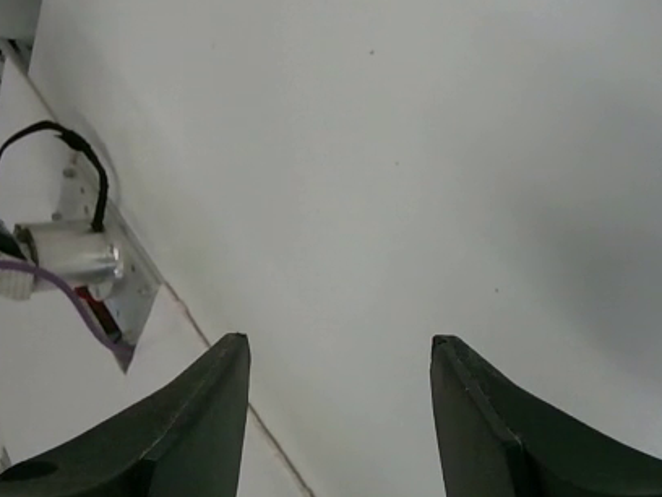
[request] Please tell me the depth of the spot at (597, 452) as seen from the camera. Measure in mm.
[reply] 78
[request] At what distance from the camera does the spot at (364, 453) appear, in mm?
[reply] 432
[request] Which object has the greater depth, the spot at (5, 265) or the spot at (596, 470)?
[reply] spot at (5, 265)
